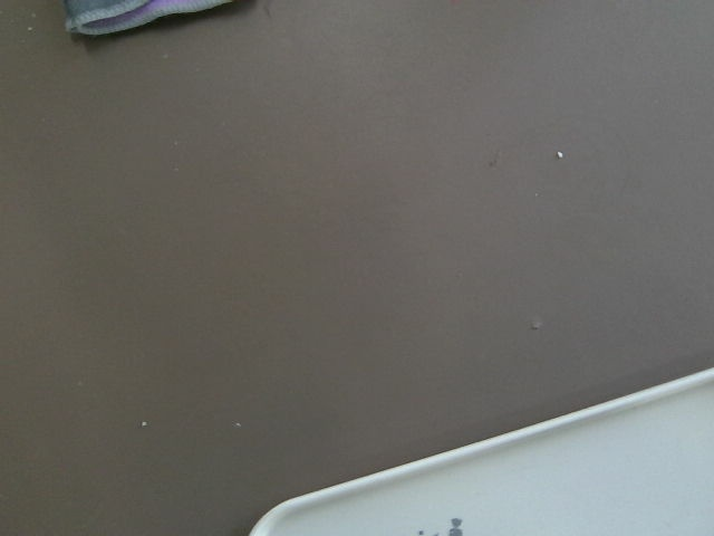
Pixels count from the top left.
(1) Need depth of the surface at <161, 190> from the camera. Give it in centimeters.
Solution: 29.5 centimeters
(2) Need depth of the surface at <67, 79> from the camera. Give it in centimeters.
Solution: 30.2 centimeters
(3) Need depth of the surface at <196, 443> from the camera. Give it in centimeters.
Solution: 28.3 centimeters
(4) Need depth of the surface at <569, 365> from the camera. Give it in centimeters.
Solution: 28.2 centimeters
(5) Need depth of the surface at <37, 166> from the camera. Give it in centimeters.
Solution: 29.8 centimeters
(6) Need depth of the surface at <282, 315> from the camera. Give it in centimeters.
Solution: 28.8 centimeters
